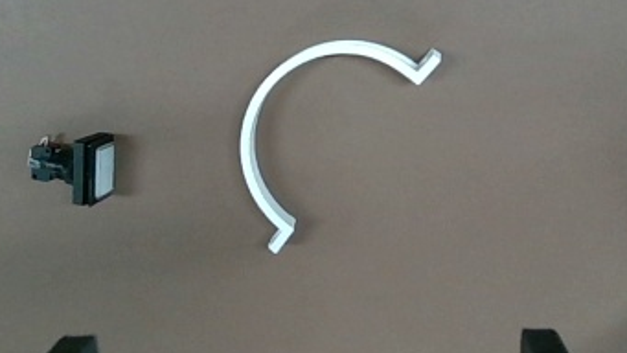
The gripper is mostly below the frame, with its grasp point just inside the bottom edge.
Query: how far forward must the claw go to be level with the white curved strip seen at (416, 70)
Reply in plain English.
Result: 368 millimetres along the approach axis.
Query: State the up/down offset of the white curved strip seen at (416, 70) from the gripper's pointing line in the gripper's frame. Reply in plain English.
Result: Approximately 35 millimetres up.
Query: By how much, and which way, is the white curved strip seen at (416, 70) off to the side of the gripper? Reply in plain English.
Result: 52 millimetres right, more or less.
